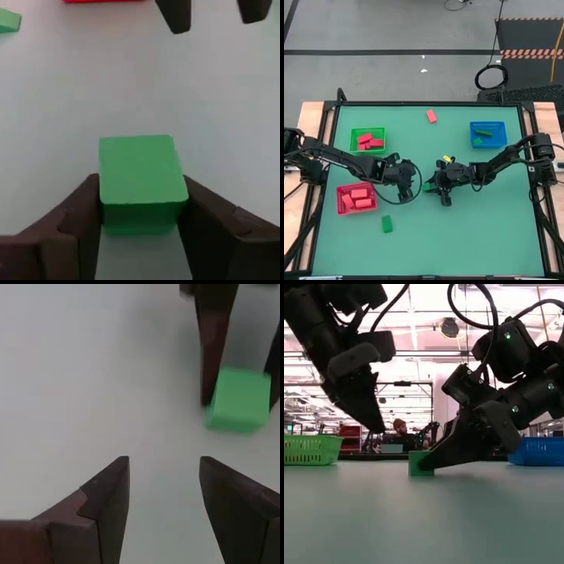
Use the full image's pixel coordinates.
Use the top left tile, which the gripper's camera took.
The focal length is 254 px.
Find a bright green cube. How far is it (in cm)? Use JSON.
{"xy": [142, 183], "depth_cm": 8.8}
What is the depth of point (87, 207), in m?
0.074
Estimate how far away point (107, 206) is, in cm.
8.5
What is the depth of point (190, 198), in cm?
8.3
